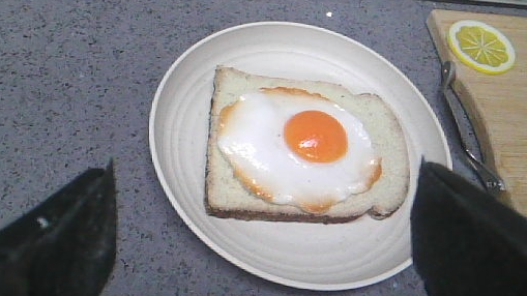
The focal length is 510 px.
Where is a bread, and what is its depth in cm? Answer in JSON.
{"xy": [228, 200], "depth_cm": 29.5}
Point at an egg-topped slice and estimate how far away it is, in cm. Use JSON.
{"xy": [299, 151], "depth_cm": 31.5}
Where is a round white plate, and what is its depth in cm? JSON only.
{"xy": [359, 253], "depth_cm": 30.3}
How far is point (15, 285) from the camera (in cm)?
7.0
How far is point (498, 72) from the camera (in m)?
0.414
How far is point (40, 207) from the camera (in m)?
0.085
